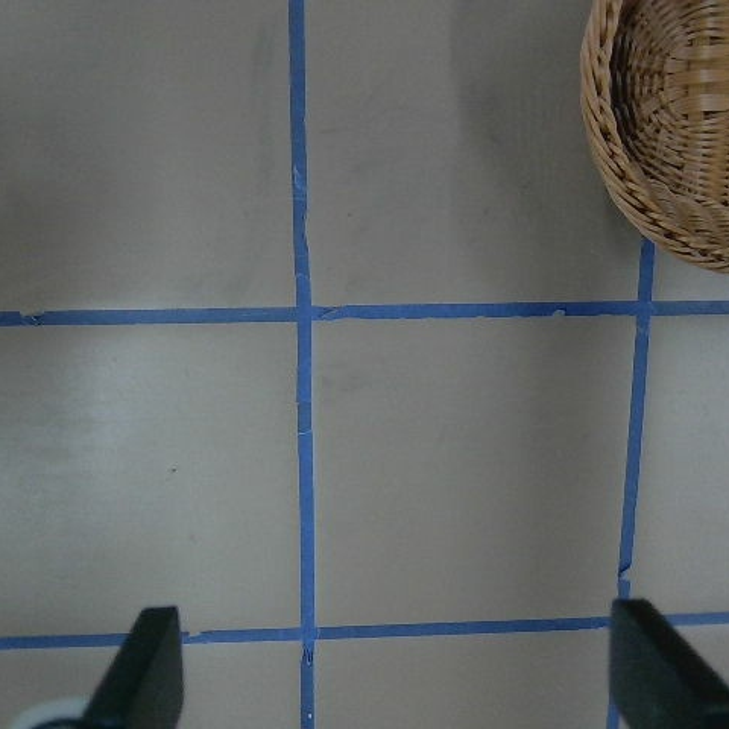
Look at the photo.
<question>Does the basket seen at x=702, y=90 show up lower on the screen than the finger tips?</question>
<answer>no</answer>
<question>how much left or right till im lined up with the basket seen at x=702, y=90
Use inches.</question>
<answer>right: 8.7 in</answer>
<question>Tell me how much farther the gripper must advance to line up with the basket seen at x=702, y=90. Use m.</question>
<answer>roughly 0.316 m</answer>
